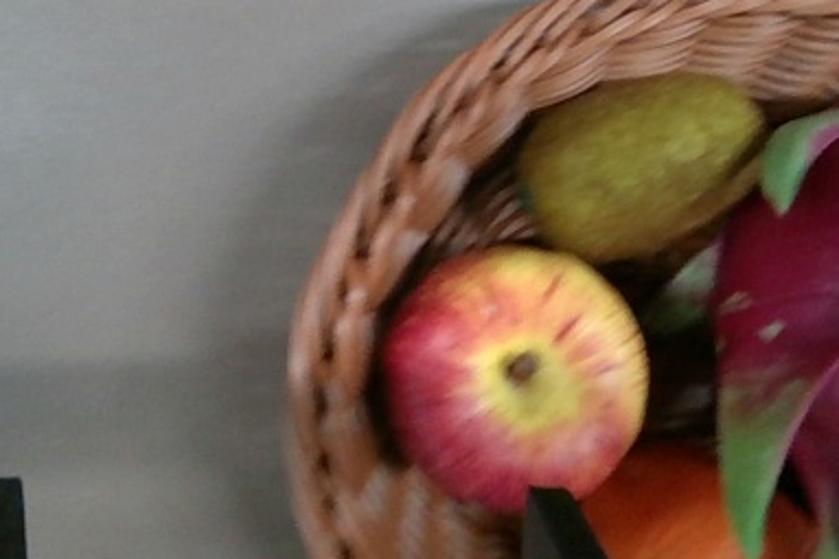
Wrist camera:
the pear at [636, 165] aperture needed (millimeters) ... 63
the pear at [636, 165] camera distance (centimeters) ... 22
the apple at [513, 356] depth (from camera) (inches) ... 9
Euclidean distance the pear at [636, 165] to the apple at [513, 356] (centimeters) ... 6
